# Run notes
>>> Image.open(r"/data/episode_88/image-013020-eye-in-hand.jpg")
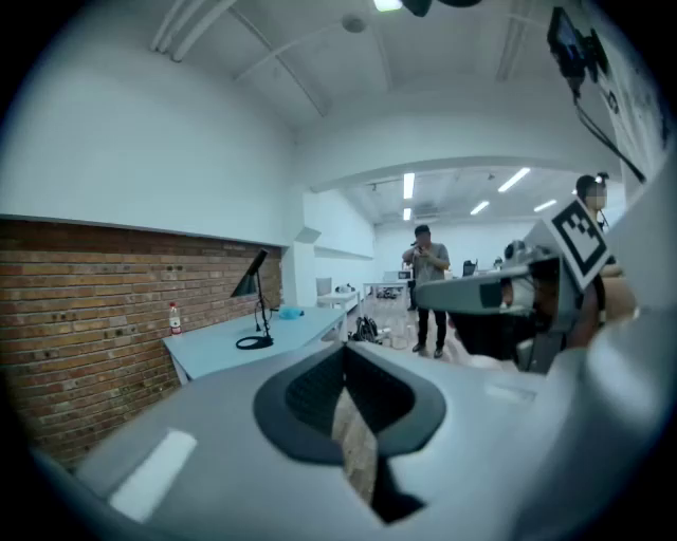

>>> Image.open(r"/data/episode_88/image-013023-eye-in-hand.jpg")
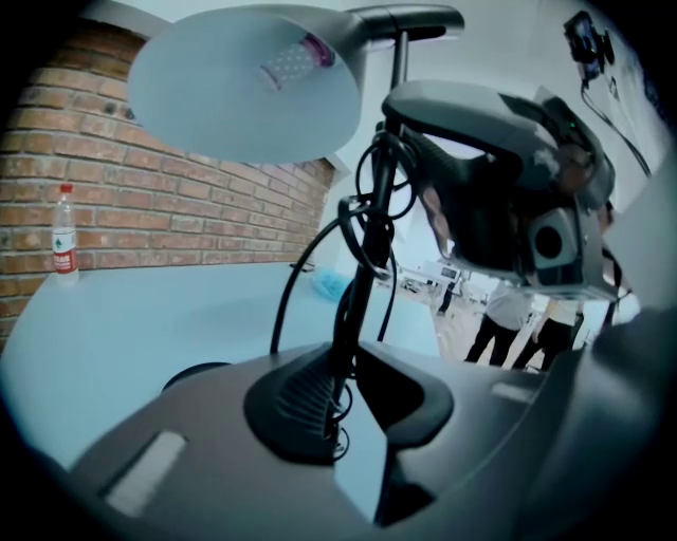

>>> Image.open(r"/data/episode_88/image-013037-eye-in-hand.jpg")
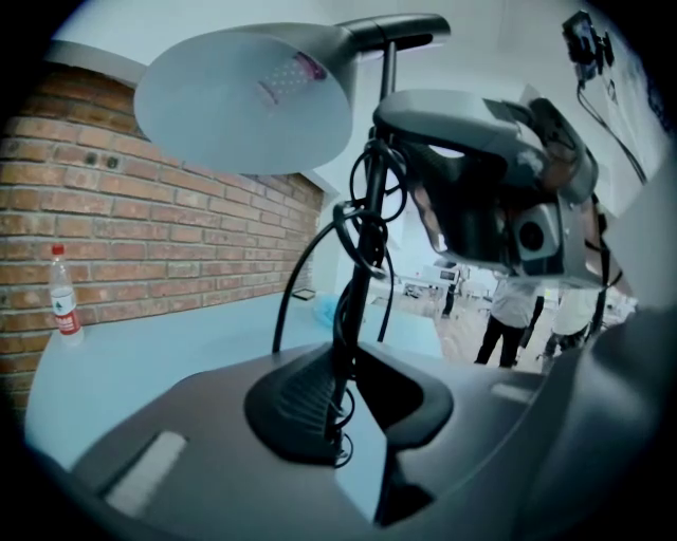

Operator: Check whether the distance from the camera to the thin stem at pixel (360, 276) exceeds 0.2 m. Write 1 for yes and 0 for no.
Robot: 0
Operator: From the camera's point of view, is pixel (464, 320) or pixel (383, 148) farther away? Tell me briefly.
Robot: My answer is pixel (464, 320).
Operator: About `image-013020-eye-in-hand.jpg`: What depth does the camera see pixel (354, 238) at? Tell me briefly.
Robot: I'd estimate 4.04 m.
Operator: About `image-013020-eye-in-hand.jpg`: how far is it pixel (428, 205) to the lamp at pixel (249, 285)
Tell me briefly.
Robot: That's roughly 6.17 m.
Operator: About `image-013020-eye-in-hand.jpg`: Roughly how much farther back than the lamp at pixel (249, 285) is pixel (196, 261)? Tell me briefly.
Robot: Pixel (196, 261) is farther by 0.18 m.
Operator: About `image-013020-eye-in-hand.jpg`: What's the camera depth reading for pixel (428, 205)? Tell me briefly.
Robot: Depth: 5.11 m.
